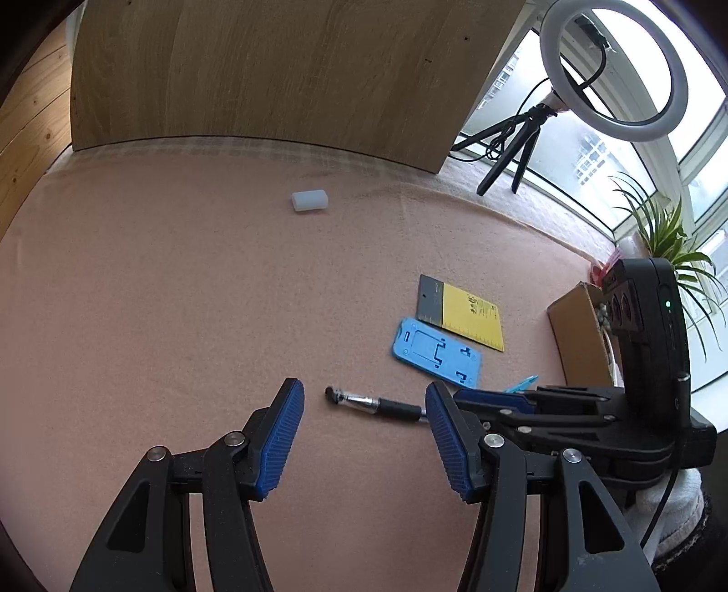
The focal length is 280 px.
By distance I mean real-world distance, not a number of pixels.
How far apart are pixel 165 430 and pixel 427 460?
0.170m

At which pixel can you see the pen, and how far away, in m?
[377, 403], 0.172 m

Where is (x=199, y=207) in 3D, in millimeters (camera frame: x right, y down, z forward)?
(-144, -89, 201)

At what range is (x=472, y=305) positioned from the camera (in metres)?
0.250

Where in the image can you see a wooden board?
(273, 68)

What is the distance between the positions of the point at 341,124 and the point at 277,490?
359mm

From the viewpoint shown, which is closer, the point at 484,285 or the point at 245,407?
the point at 245,407

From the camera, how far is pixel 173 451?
0.120 metres

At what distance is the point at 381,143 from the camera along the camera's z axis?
31.1cm

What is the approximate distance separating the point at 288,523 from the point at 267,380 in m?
0.091

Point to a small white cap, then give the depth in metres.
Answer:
(309, 200), 0.231 metres

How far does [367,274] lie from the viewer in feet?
0.741

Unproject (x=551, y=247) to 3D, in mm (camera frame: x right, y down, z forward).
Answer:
(316, -106, 392)

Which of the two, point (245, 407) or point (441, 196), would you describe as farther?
point (441, 196)

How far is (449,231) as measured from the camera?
0.294 m

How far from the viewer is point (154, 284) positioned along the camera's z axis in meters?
0.159

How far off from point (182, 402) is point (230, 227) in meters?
0.139

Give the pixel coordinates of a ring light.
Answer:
(609, 68)

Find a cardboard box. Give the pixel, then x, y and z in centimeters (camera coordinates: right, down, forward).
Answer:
(578, 337), at (23.8, 3.0, 24.6)

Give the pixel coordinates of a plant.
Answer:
(673, 241)

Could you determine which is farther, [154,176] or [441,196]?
[441,196]

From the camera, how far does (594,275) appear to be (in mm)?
422

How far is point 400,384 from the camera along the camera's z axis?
191 millimetres
